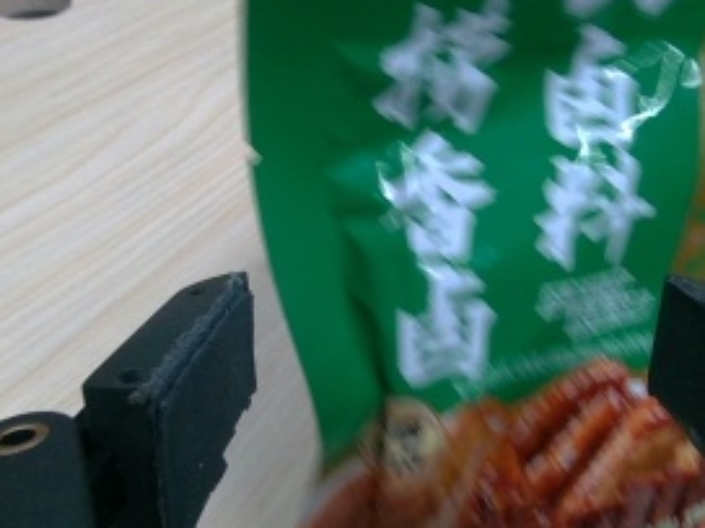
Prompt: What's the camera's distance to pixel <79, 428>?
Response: 6.7 centimetres

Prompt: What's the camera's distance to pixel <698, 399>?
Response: 8.2 centimetres

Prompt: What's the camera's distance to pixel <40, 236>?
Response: 26.2 centimetres

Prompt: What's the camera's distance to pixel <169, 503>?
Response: 7.0 centimetres

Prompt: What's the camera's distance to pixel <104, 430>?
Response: 6.8 centimetres

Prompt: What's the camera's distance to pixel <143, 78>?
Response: 34.4 centimetres

